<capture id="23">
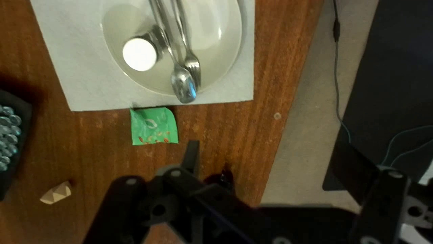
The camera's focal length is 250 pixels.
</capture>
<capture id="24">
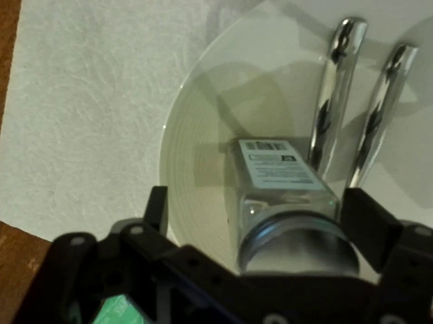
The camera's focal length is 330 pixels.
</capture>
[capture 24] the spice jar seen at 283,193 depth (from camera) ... 140mm
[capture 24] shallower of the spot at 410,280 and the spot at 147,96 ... the spot at 410,280
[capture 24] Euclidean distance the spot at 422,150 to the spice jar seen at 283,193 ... 129mm
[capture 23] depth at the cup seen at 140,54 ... 325mm
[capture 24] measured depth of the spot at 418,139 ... 216mm
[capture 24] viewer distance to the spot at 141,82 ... 208mm
